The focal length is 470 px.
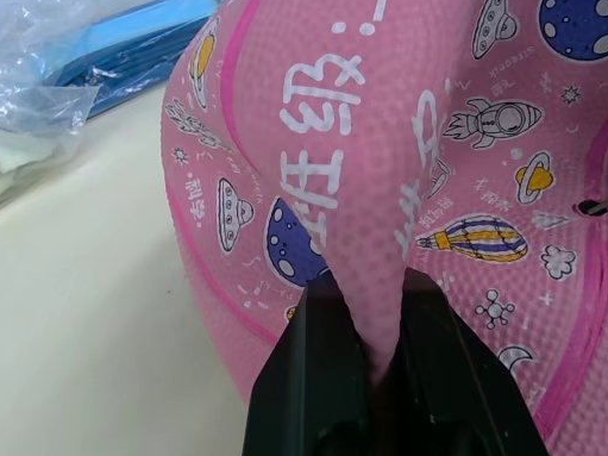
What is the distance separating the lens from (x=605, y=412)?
86mm

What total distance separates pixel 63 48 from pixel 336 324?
1.456 ft

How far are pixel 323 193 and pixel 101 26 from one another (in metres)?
0.439

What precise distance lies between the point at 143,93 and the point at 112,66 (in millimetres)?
32

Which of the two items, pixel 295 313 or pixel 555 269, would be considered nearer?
pixel 295 313

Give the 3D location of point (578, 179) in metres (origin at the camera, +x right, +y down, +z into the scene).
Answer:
(0.082, -0.015, 0.136)

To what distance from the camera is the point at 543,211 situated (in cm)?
12.7

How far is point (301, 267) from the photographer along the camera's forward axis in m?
0.107

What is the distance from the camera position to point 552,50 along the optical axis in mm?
138

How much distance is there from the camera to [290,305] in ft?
0.358

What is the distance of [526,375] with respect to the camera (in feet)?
0.301

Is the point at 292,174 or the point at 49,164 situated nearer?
the point at 292,174

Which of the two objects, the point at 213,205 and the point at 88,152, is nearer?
the point at 213,205

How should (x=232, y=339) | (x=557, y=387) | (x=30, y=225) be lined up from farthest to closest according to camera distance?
(x=30, y=225) > (x=232, y=339) > (x=557, y=387)

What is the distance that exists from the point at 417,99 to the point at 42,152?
322mm

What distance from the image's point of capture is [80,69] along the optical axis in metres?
0.390

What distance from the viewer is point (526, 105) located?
0.145 meters

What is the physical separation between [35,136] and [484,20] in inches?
11.68

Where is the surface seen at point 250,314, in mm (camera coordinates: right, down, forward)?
(-13, 22, 117)

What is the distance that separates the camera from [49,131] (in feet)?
1.053

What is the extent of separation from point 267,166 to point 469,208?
0.239 ft

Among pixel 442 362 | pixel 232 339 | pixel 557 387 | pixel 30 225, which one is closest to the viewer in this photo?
pixel 442 362

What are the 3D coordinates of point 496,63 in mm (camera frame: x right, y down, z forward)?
(59, -50, 142)
